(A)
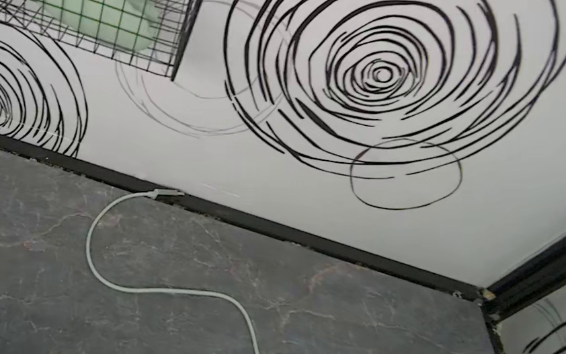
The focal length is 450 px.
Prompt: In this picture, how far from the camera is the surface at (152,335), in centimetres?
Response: 49.3

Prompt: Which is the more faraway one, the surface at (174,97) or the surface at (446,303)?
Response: surface at (446,303)

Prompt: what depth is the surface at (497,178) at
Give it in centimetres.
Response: 63.9

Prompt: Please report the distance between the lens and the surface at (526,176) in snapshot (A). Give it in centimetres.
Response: 63.6

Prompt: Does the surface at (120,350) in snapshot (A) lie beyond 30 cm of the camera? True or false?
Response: true

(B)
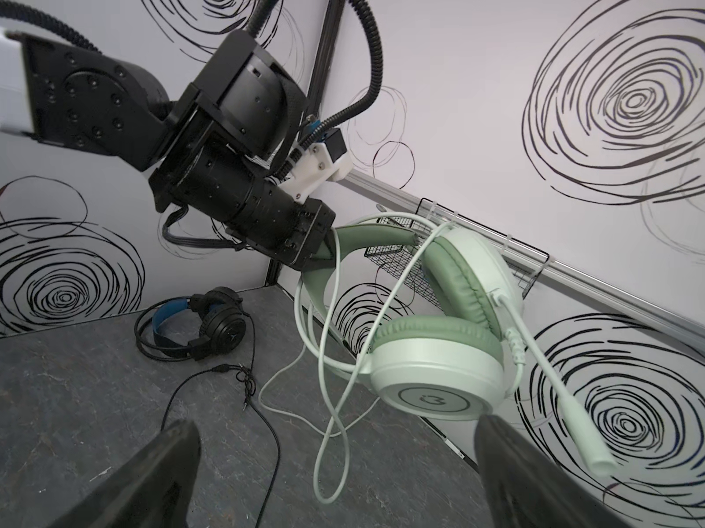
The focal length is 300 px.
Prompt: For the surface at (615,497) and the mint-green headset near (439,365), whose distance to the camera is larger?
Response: surface at (615,497)

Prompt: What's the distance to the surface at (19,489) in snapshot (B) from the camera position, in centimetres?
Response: 34.5

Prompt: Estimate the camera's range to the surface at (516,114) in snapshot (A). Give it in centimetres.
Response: 57.5

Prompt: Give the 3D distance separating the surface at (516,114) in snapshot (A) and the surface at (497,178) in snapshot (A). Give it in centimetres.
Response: 8.9

